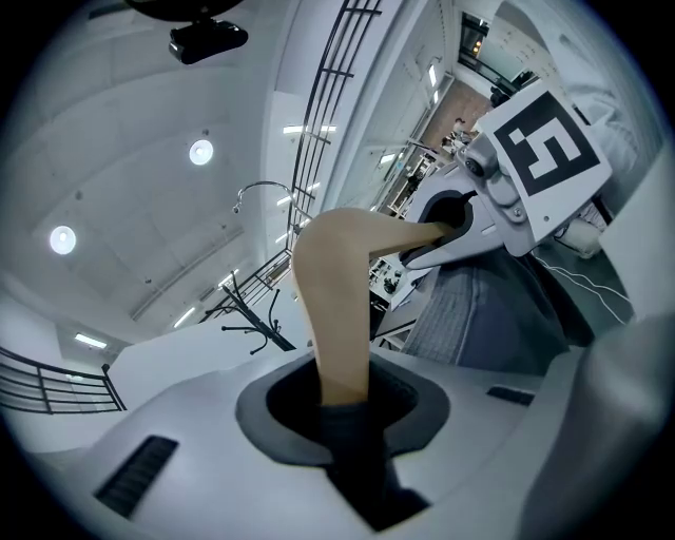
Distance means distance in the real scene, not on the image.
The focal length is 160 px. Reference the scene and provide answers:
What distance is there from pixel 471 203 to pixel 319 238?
13.5cm

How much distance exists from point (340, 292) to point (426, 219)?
0.125 meters

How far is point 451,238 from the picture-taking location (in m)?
0.130

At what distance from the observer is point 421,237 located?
0.403 feet

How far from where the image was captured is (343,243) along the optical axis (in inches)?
4.09

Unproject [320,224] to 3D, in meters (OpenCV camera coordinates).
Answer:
(-0.012, -0.030, 0.104)

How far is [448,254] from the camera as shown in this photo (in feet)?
0.439

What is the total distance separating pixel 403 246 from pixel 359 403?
0.113 metres

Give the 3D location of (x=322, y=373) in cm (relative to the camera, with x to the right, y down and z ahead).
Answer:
(-0.9, 5.9, 8.0)

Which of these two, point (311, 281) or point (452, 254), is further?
point (452, 254)

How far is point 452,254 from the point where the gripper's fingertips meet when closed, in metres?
0.121

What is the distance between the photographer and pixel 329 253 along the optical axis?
9.9 centimetres

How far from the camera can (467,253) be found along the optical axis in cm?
12.1

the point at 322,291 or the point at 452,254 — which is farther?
the point at 452,254

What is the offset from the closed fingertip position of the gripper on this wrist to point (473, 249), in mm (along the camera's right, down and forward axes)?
(111, -71, 7)

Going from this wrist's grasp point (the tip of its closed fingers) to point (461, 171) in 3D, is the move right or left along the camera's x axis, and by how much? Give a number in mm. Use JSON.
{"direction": "right", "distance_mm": 100}

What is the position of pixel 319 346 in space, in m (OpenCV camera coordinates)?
(-0.011, 0.042, 0.082)

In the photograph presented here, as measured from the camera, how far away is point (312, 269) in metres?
0.095

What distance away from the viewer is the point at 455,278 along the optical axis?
0.460 ft

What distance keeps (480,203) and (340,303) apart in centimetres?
14.2

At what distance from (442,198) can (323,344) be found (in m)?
0.160

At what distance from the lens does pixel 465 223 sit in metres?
0.119

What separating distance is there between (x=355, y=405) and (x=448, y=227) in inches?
7.14
